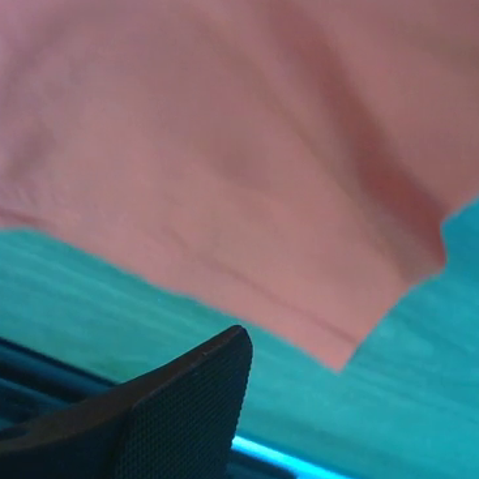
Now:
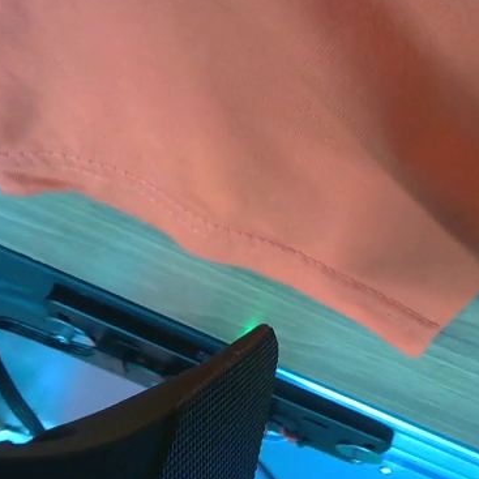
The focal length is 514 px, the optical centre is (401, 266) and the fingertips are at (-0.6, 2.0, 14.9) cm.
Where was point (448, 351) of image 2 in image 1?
[358, 367]
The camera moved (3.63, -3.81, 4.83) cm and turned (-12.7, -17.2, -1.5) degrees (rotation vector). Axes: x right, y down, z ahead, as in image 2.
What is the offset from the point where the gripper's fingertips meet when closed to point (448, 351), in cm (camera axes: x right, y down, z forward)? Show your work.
Same point in image 1: (358, 367)
Lens distortion: small
Without the rotation = (358, 367) rotated by (12.7, 17.2, 1.5) degrees = (513, 253)
Shift in y = 253 − 351 = -98 px
Pixels from centre = 253 − 266 = -13 px
Depth = (focal length × move down − pixels from centre × move ahead) / shift = (514 × (-3.81) − (-13) × 4.83) / (-98) = (-1958.34 − (-62.79)) / (-98) = -1895.55 / (-98) = 19.3 cm
Right of the camera = (x − centre x) × depth / focal length = (448 − 401) × 19.3 / 514 = 1.8 cm
Down from the camera = (y − centre y) × depth / focal length = (351 − 266) × 19.3 / 514 = 3.2 cm
Offset = (right, down, depth) − fingertips = (1.8, 3.2, 19.3) − (-0.6, 2.0, 14.9) = (2.4, 1.2, 4.4) cm
Would closing now pinch that exact spot? no
